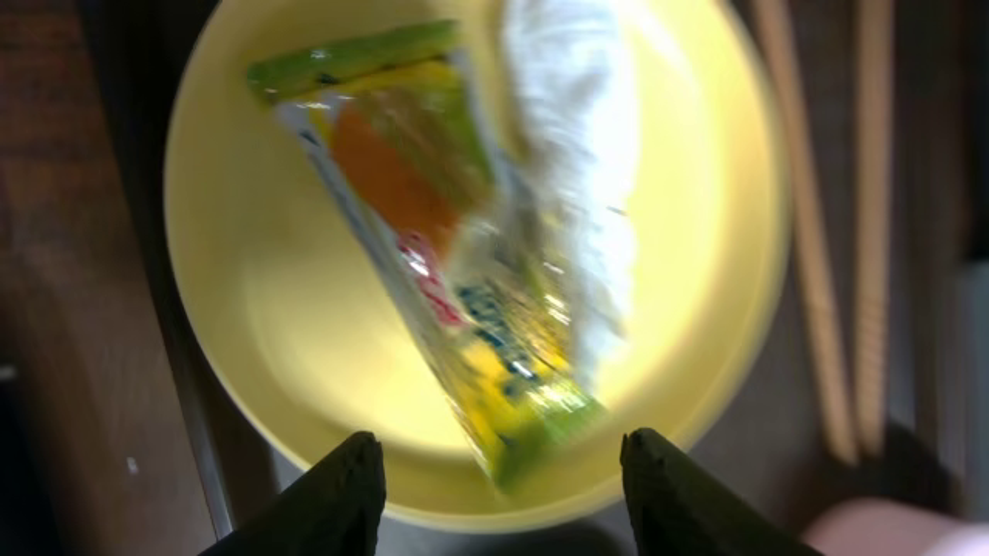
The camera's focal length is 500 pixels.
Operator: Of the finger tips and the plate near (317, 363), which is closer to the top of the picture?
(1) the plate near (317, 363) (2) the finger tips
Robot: (1)
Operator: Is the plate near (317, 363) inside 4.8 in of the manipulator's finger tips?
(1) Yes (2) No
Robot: (1)
